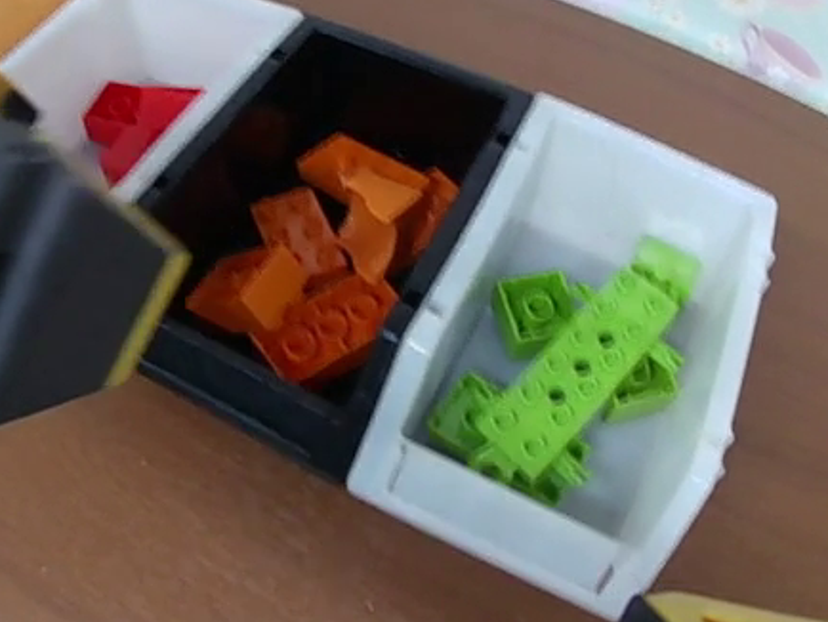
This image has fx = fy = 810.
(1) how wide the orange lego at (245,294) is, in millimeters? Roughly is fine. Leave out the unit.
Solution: 43
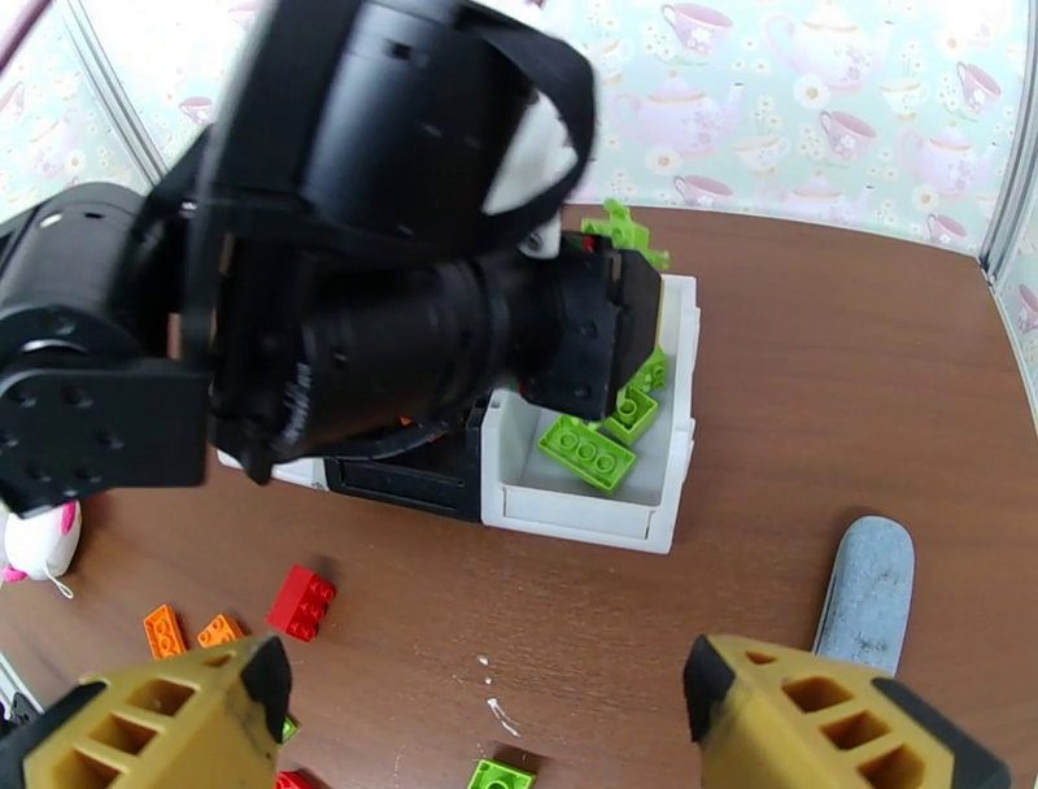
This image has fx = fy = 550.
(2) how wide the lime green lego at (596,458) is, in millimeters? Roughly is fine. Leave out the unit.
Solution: 33
